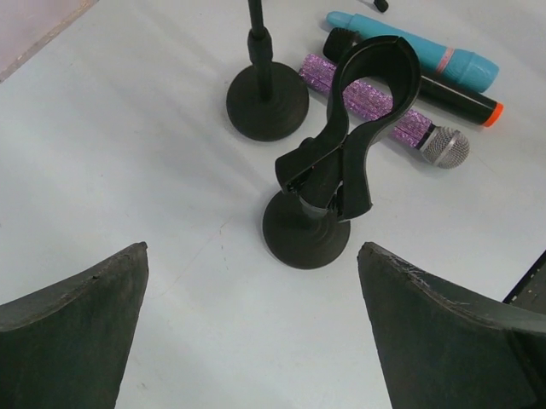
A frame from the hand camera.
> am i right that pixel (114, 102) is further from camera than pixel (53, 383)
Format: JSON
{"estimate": true}
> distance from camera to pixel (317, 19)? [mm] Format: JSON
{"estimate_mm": 540}
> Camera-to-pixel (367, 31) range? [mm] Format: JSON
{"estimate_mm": 503}
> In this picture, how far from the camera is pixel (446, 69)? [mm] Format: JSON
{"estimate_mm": 486}
